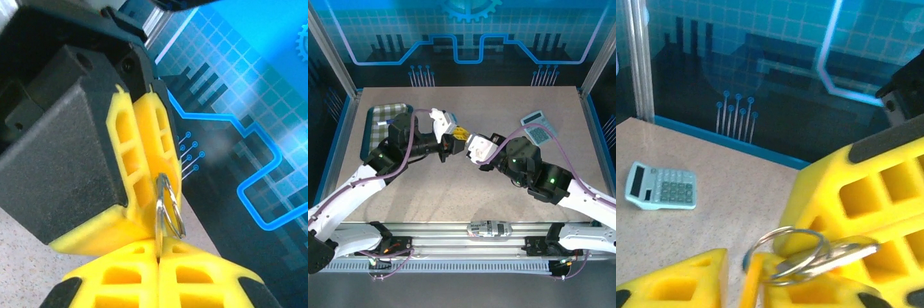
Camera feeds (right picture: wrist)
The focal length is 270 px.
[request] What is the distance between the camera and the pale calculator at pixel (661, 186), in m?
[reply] 0.581
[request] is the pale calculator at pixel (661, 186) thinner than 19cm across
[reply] Yes
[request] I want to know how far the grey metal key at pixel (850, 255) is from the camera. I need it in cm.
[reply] 6.6
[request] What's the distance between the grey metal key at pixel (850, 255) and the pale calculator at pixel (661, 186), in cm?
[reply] 55.1
